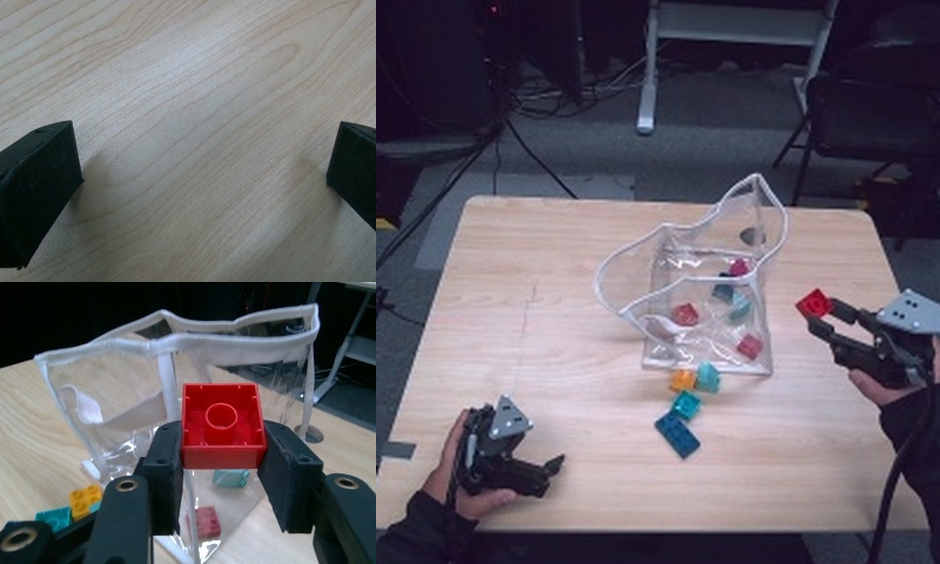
<question>Can you measure the bag at <187, 347> to the point at <53, 344>?</question>
<answer>141.4 cm</answer>
<question>How distant is the point at <291, 474> from the point at <78, 426>?</question>
<answer>25.2 cm</answer>
<question>How distant is the point at <257, 528> from the point at <216, 501>?</question>
<answer>5.5 cm</answer>
<question>Given the point at <206, 511> and the bag at <187, 347>, return the one closer to the camera.</question>
<answer>the bag at <187, 347></answer>
